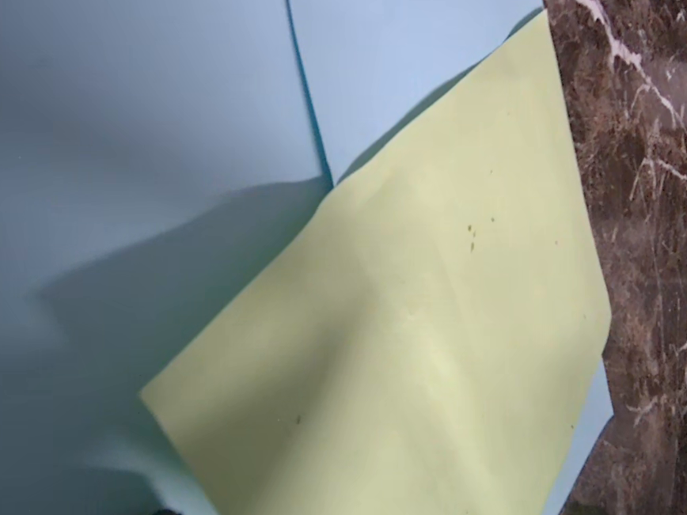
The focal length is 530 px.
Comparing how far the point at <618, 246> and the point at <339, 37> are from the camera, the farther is the point at <618, 246>.
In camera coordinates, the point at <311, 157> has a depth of 124mm.
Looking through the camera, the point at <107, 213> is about 93mm away.
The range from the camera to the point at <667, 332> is 350mm.
